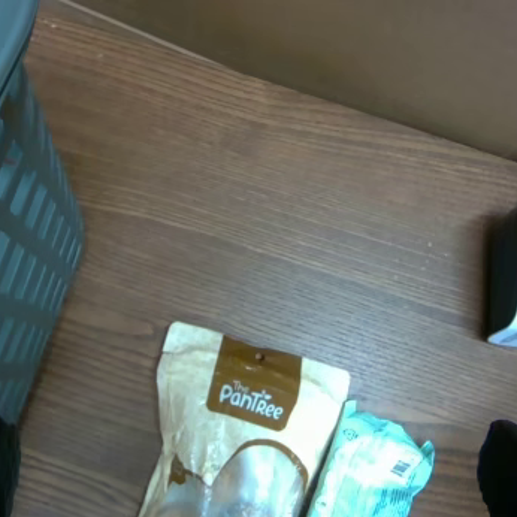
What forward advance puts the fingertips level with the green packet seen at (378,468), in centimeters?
19.8
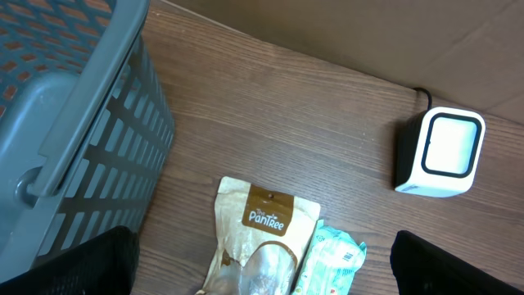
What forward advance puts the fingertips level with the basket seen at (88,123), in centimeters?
5.5
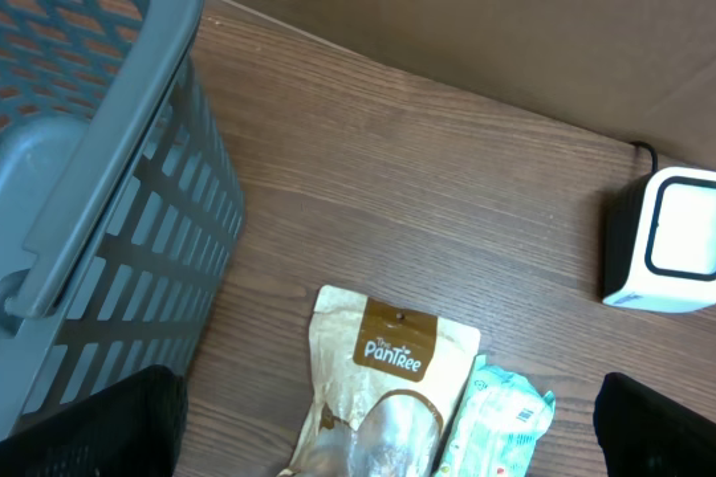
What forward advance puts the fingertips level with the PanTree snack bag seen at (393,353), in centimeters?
21.7
